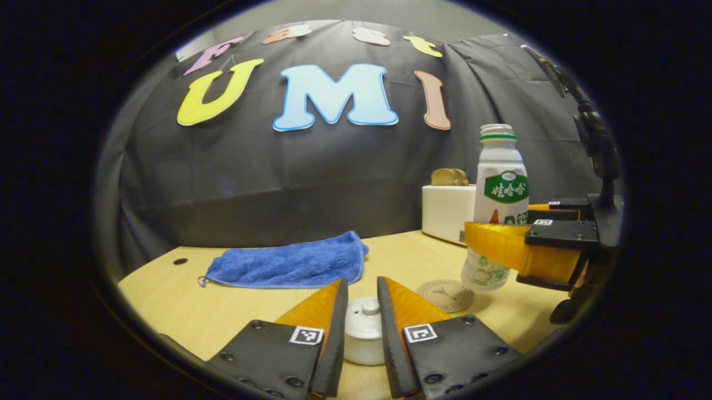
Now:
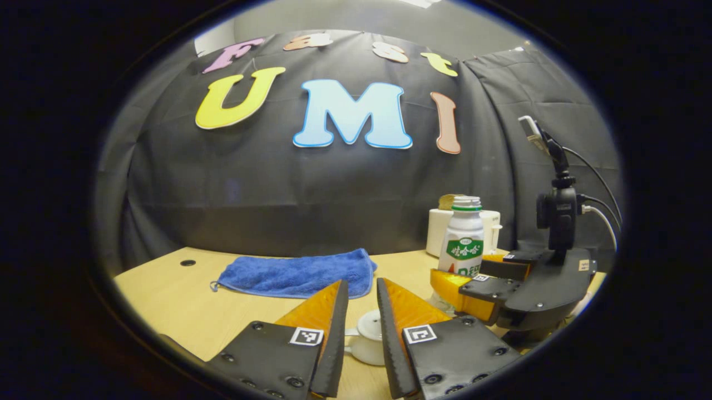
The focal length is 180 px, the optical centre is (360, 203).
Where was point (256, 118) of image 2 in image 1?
[235, 109]
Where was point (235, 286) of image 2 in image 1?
[221, 279]
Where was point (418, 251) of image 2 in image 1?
[413, 231]
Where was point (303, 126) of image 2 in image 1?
[283, 111]
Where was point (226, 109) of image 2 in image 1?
[206, 104]
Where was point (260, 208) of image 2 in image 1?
[245, 197]
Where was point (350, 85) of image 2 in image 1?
[330, 68]
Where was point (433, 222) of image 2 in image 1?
[427, 199]
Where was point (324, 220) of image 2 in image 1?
[310, 205]
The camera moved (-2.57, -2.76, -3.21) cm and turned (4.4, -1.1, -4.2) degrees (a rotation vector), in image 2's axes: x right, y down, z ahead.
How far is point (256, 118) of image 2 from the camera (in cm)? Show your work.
In image 1: (235, 109)
Lens distortion: too large to triangulate
Estimated depth ≈ 49.9 cm
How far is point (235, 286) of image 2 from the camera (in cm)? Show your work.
In image 1: (221, 279)
Lens distortion: too large to triangulate
Estimated depth ≈ 28.4 cm
